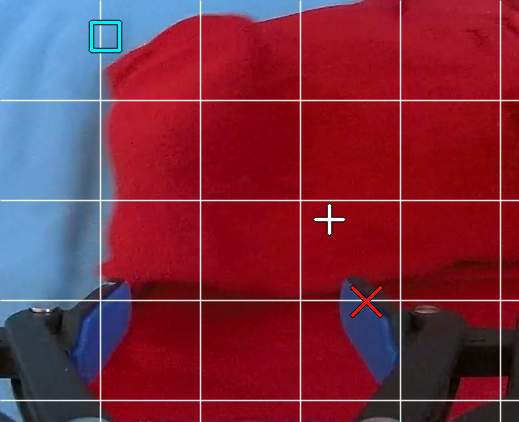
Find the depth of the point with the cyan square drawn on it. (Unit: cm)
Somewhere near 28.7 cm.

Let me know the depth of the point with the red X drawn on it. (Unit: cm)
11.8 cm.

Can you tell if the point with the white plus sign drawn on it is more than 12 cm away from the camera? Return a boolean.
true

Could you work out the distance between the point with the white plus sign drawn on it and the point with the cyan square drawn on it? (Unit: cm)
I get 18.9 cm.

